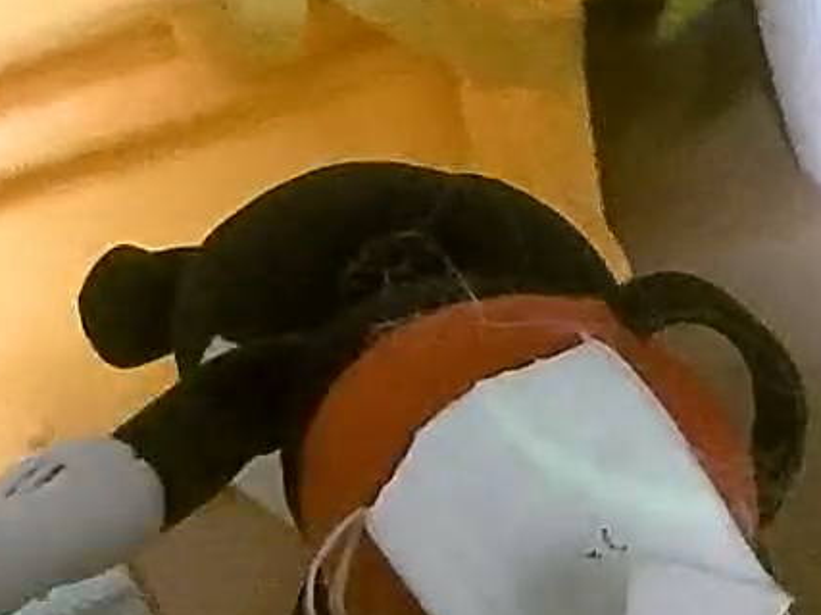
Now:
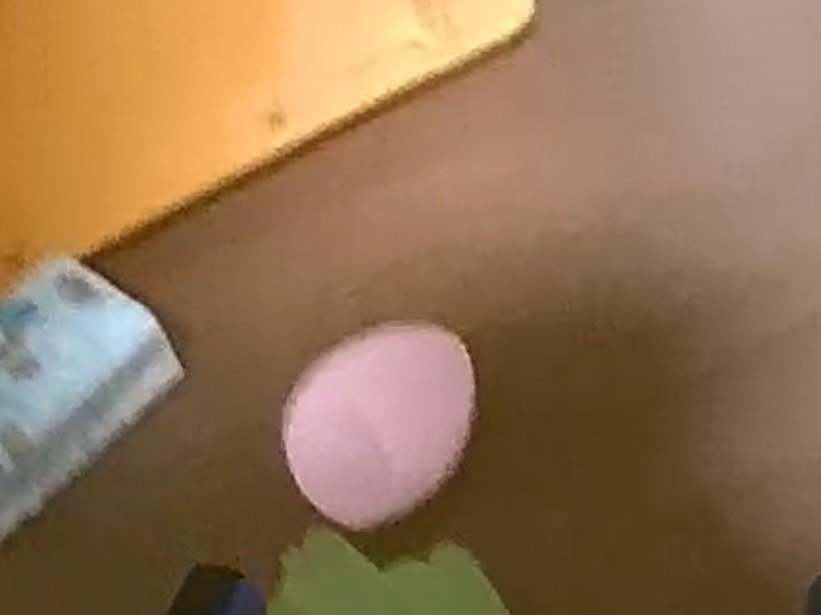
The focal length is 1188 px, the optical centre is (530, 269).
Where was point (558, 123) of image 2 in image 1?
hidden
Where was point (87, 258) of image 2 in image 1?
hidden
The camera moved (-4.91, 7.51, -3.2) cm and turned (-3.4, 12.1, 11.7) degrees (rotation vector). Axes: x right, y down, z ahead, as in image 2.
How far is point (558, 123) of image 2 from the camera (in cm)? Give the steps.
In image 1: hidden, so can't triangulate
Depth by eye: about 36.5 cm
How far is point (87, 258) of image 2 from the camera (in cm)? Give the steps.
In image 1: hidden, so can't triangulate
Depth by eye: about 35.5 cm
